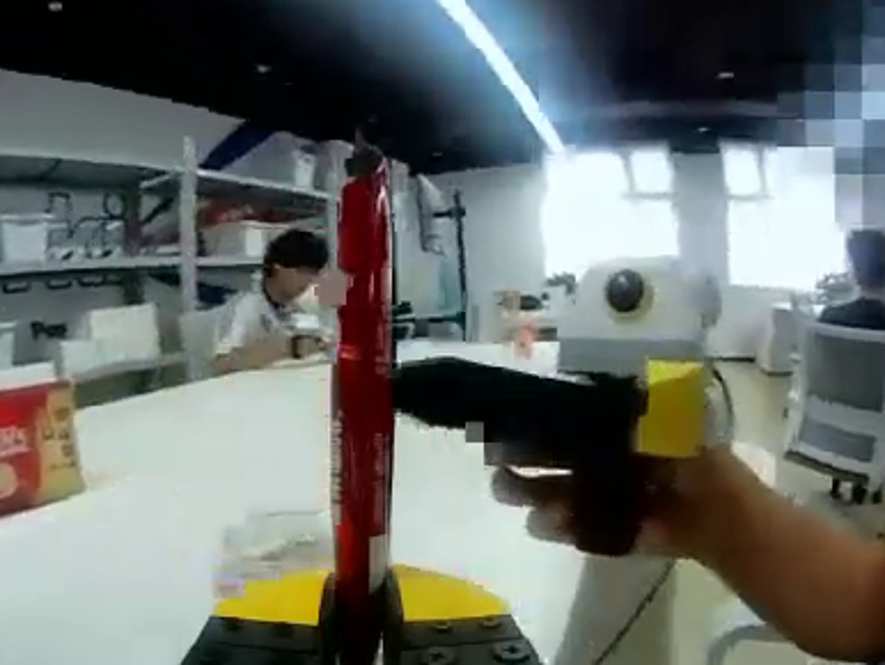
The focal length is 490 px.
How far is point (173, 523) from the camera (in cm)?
50.9
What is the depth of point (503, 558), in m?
0.421
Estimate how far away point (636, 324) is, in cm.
20.8
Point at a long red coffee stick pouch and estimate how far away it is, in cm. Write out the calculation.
Position in the image: (363, 232)
Edges: (333, 429), (390, 429)
Apparent size = 390 − 333 = 57 px
True size ≈ 1.2 cm
Depth = focal length × true size / apparent size = 490 × 1.2 / 57 = 10.3 cm
